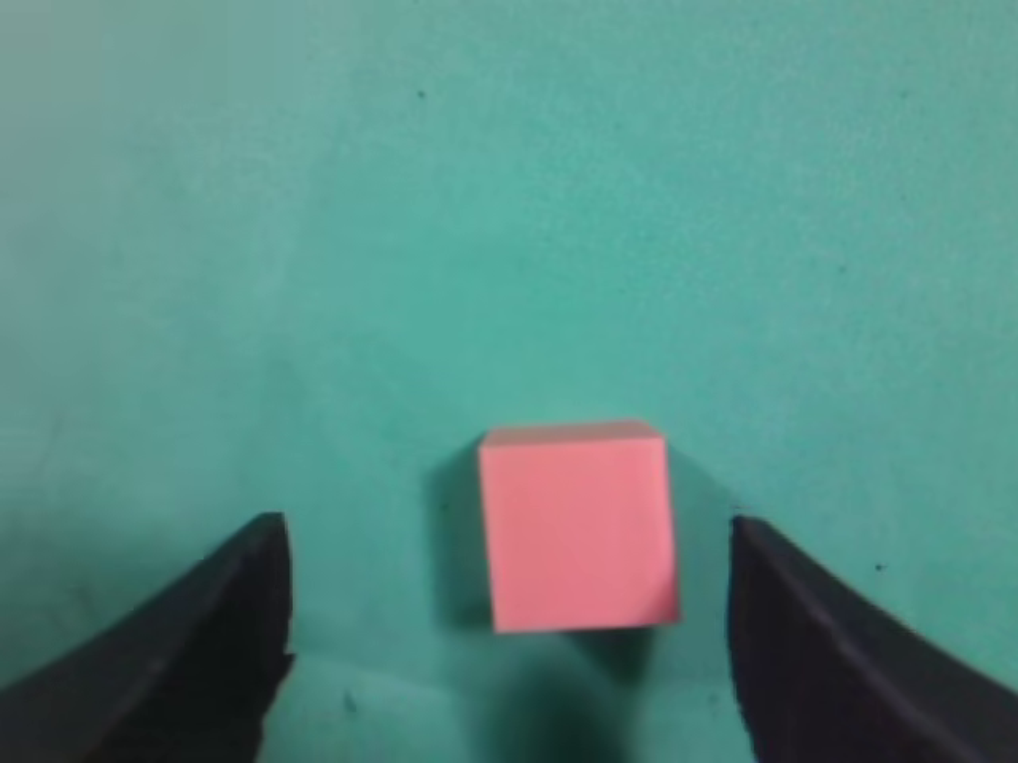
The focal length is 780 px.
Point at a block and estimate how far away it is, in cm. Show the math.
Pixel: (576, 526)
Endpoints: (485, 532), (674, 522)
Span in the image = sqrt((674 - 485)**2 + (532 - 522)**2) = 189 px
True span ~ 3.4 cm
Depth = focal length * true span / span in the image = 780 * 3.4 / 189 = 14.0 cm
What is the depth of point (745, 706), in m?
0.11
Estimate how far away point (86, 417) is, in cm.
17.9
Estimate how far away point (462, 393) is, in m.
0.17
